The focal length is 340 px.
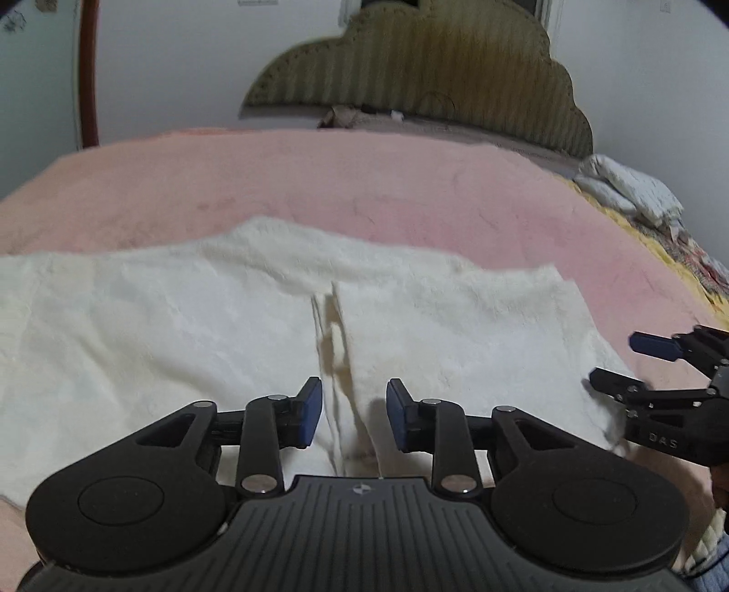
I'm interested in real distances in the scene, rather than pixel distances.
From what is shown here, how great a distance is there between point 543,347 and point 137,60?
174.0 cm

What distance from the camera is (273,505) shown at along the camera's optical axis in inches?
2.14

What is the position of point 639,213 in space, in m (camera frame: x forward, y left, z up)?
(0.766, -0.857, 0.286)

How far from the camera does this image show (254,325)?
21.0 cm

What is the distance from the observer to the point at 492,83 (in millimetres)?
1379

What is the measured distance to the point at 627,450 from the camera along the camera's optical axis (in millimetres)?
172

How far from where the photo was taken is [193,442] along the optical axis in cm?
7.1

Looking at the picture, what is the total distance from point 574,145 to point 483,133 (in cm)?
77.8

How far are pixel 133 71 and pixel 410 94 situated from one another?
4.278ft

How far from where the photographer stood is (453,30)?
3.823ft

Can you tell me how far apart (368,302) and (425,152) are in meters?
0.574

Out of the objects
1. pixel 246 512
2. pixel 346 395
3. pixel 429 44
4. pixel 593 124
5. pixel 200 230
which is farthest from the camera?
pixel 593 124

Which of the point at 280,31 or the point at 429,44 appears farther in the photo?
the point at 429,44

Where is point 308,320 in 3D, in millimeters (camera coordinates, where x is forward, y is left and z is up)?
(225, 37, -10)

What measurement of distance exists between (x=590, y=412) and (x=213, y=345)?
0.247 m

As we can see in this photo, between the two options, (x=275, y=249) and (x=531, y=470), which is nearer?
(x=531, y=470)

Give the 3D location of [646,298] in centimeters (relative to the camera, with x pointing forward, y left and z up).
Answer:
(35.3, -39.4, 1.0)

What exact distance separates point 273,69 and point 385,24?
1.758 feet

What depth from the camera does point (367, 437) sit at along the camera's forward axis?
0.155 meters

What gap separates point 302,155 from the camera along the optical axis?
535 mm

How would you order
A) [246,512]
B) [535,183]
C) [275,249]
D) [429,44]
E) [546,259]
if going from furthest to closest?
[429,44], [535,183], [546,259], [275,249], [246,512]

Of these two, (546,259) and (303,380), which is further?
(546,259)

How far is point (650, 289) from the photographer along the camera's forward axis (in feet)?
1.244
